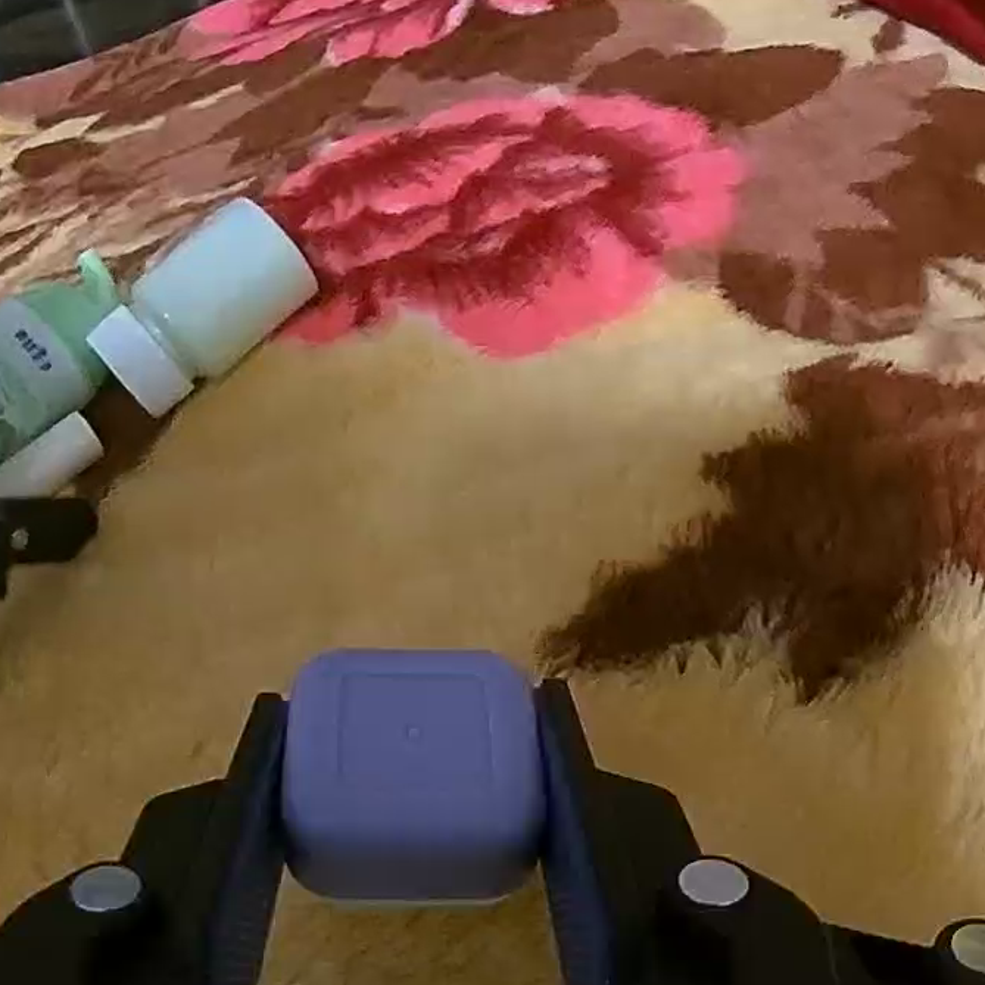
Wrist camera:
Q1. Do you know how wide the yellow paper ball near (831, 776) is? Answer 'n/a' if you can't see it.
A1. n/a

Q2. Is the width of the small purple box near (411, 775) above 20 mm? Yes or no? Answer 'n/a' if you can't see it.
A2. yes

